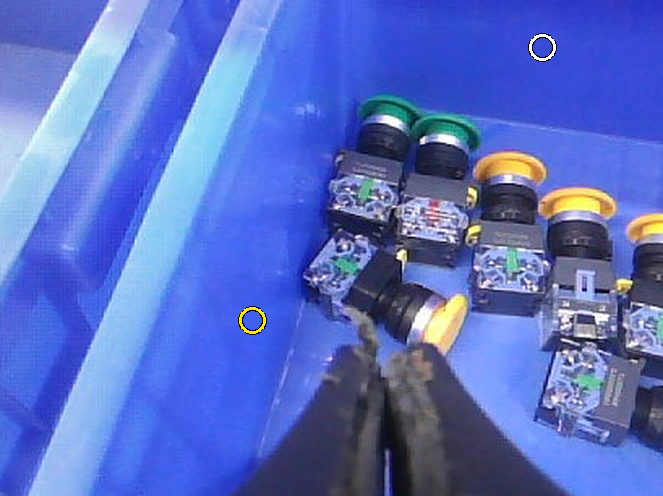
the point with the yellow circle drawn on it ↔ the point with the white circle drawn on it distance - 20.7 cm
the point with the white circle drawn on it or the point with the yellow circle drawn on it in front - the point with the yellow circle drawn on it
